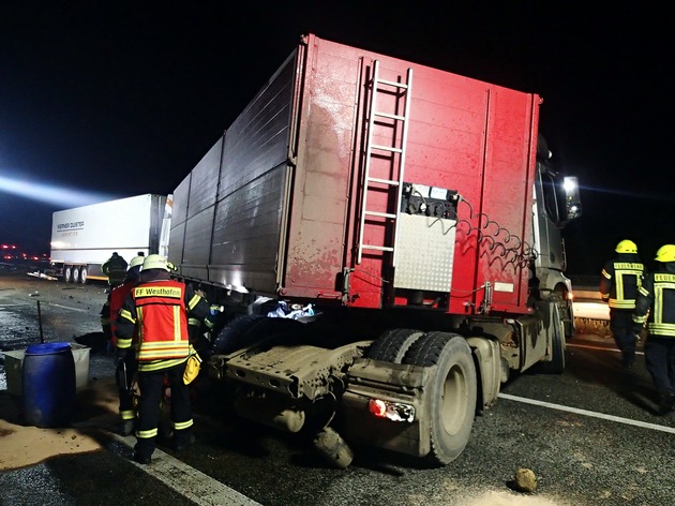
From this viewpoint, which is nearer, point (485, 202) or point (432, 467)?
point (432, 467)

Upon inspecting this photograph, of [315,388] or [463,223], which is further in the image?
[463,223]

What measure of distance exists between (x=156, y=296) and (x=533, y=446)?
3.44 metres

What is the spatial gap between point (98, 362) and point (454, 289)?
17.8ft

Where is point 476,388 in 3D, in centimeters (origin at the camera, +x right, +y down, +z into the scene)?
(124, 121, 402)

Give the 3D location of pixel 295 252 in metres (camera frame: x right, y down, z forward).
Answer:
(-0.33, 0.00, 3.50)

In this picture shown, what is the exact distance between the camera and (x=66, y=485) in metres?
3.11

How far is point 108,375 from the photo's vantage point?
5977 mm

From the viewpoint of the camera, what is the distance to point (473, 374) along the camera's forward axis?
13.0 feet

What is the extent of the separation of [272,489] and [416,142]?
2892mm

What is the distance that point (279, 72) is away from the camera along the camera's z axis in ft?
13.8

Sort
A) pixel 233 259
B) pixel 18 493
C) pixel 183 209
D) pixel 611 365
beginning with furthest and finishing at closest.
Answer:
pixel 183 209 → pixel 611 365 → pixel 233 259 → pixel 18 493

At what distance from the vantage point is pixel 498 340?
4.73m

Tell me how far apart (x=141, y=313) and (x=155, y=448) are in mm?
1170

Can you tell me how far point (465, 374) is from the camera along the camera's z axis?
386cm

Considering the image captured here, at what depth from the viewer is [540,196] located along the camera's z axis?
5.92 metres

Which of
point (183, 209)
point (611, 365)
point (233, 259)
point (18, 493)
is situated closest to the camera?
point (18, 493)

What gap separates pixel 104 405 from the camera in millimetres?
4781

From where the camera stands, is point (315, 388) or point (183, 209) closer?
point (315, 388)

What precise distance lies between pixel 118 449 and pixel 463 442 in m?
2.82

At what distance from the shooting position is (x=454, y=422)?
373 centimetres

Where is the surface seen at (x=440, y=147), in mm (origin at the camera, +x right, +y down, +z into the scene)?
(905, -924, 3957)

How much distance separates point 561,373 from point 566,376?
0.13 metres
